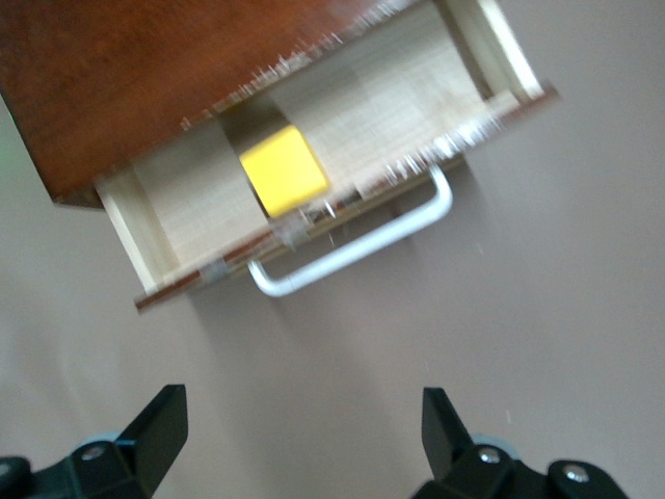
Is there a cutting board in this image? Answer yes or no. no
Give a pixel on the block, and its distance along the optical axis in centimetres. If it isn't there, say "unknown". (283, 173), 29 centimeters
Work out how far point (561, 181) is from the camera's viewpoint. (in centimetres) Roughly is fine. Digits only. 43
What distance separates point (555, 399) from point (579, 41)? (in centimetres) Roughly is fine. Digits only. 39
